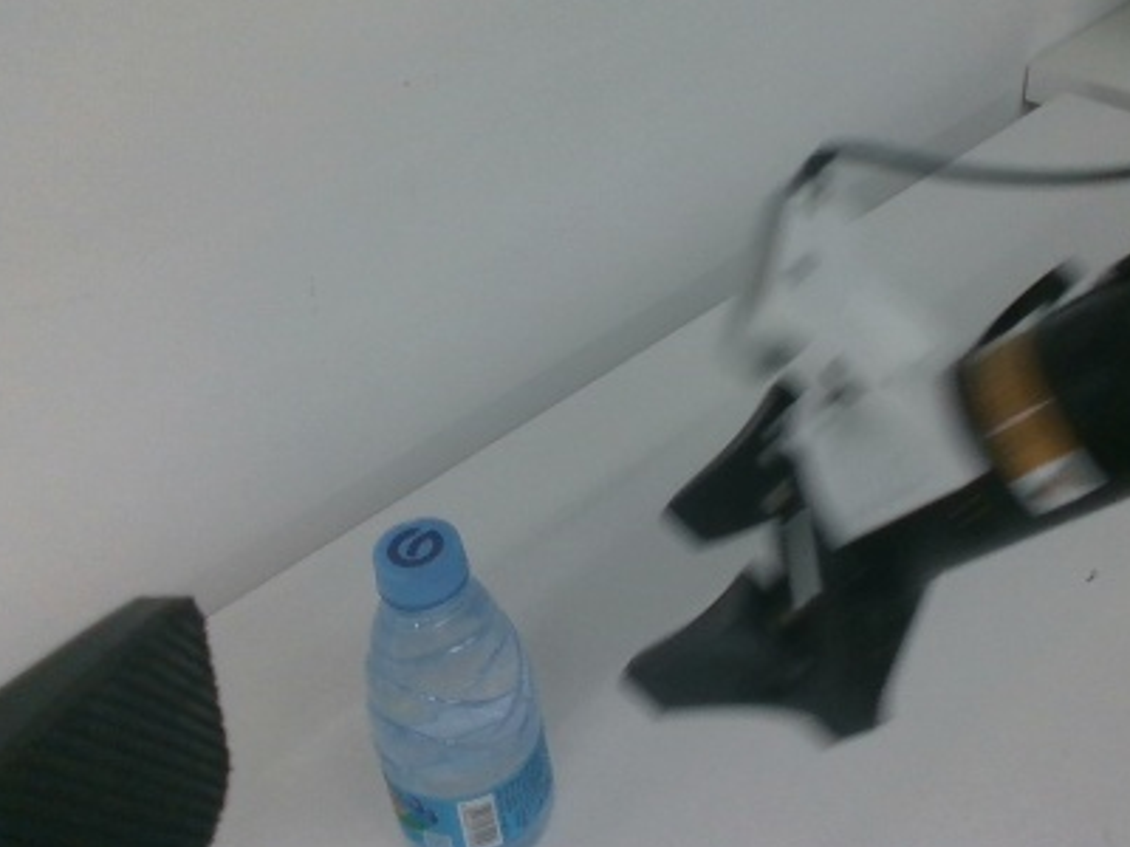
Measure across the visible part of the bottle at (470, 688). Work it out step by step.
Real size ≈ 5.9 cm
Edge pixels: (370, 708), (531, 676)
Size in pixels = sqrt((531 - 370)^2 + (708 - 676)^2) = 164 px
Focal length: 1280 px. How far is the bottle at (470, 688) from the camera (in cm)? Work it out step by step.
Depth = focal length * real size / size in pixels = 1280 * 5.9 / 164 = 46.0 cm
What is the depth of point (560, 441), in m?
0.71
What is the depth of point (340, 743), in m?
0.57
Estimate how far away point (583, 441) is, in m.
0.71
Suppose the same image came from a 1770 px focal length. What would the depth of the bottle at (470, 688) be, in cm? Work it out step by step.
Depth = focal length * real size / size in pixels = 1770 * 5.9 / 164 = 63.7 cm
